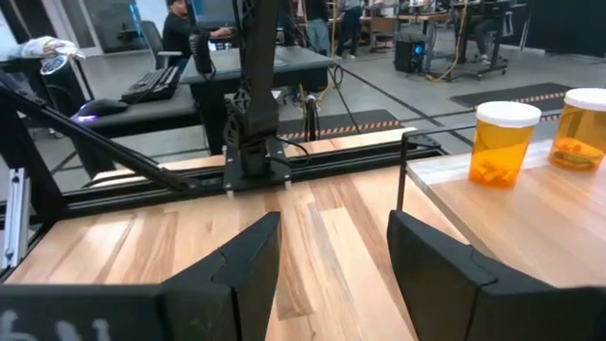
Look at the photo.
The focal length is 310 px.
1. What's the left-right, up-down, front-back correction to get the jaws on the white cap at column 504, row 114? Report lengths in cm.
right by 14.9 centimeters, up by 1.3 centimeters and forward by 15.3 centimeters
